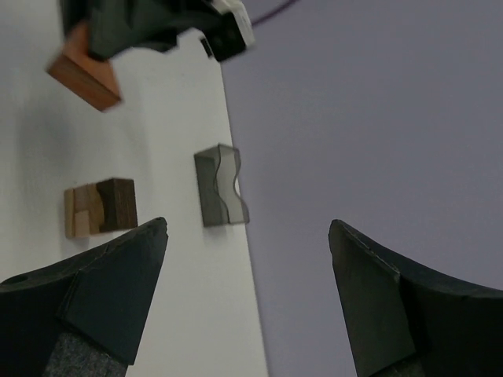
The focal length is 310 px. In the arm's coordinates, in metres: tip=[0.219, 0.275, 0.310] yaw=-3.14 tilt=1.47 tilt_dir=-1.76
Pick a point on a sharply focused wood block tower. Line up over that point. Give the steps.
Sharply focused wood block tower: at (102, 207)
Where the gripper would land: left of the image
Error right in the image ≈ 0.077 m
Error up in the image ≈ 0.088 m
Image right, in the arm's axes = (cos(yaw), sin(yaw)) = (cos(-3.14), sin(-3.14)) = (-1.000, -0.002)
Image up, in the arm's axes = (-sin(yaw), cos(yaw)) = (0.002, -1.000)
Move = error right × image right + error up × image up = 0.077 × (-1.000, -0.002) + 0.088 × (0.002, -1.000) = (-0.077, -0.088) m
New position = tip + move = (0.219, 0.275) + (-0.077, -0.088) = (0.142, 0.187) m
Distance to move = √((-0.077)² + (-0.088)²) = 0.117 m
Lined up to begin with (within 0.02 m)? 0.117 ≥ 0.02, so no
